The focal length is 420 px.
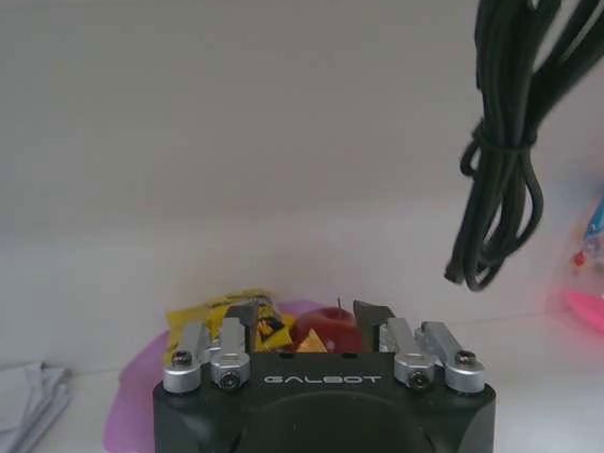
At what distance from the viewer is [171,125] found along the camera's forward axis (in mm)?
393

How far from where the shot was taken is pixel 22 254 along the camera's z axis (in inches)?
16.11

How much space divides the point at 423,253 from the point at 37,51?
1.389 feet

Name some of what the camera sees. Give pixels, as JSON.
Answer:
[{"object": "black cable", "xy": [503, 140]}, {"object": "yellow packet", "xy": [211, 318]}, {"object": "bowl", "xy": [125, 415]}]

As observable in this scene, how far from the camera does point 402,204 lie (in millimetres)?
458

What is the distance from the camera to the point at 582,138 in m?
0.457

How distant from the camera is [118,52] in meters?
0.366

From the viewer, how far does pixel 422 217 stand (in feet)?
1.522

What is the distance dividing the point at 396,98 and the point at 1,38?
0.358m

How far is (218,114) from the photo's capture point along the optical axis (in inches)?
15.59

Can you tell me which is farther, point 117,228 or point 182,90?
point 117,228

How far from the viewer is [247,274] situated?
45.8 cm

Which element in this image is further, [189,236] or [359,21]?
[189,236]

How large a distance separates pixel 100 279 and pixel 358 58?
34.1 centimetres

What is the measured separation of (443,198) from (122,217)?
0.331 meters

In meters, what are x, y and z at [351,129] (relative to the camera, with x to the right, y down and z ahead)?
(0.049, -0.097, 0.422)

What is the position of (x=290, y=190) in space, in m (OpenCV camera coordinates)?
(-0.012, -0.037, 0.436)

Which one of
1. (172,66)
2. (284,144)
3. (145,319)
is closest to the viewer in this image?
(172,66)
